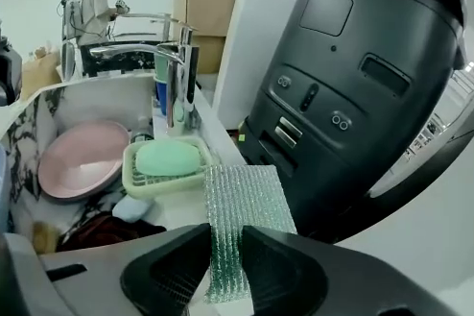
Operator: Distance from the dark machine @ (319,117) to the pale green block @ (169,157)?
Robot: Best guess: 40.1 centimetres.
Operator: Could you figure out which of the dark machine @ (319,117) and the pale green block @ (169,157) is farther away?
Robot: Looks like the dark machine.
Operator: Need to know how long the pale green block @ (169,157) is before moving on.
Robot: I make the pale green block @ (169,157) about 8.8 centimetres.
